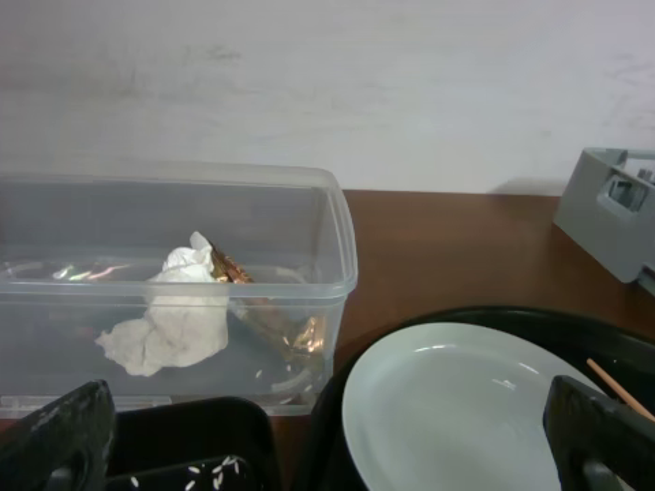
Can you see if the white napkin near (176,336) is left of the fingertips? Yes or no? yes
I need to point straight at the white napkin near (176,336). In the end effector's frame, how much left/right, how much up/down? left by 0.090 m; down by 0.086 m
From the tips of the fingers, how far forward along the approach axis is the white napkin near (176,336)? 0.135 m
